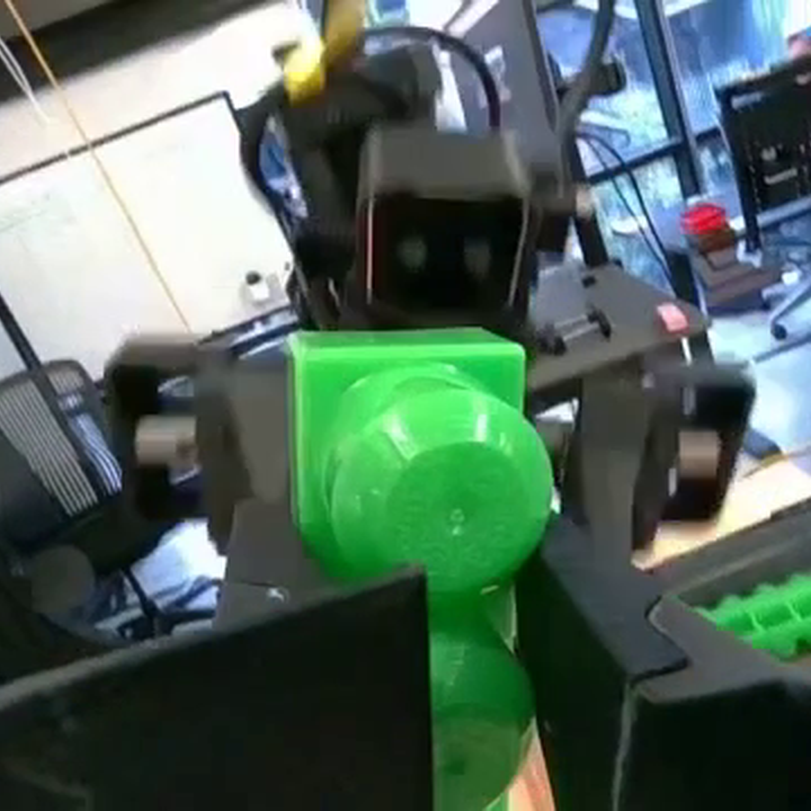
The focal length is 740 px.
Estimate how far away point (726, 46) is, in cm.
337.6
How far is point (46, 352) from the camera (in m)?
3.071
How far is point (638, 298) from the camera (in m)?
1.191
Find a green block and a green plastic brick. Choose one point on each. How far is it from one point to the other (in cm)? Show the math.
Green block: pixel (420, 458), depth ≈ 8.1 cm
Green plastic brick: pixel (800, 616), depth ≈ 57.1 cm
Gap in the image plane ≈ 32.5 cm
Depth gap = 57.1 − 8.1 = 49.0 cm
Total distance = √(gap in the image plane² + depth gap²) = √(32.5² + 49.0²) = 58.8 cm
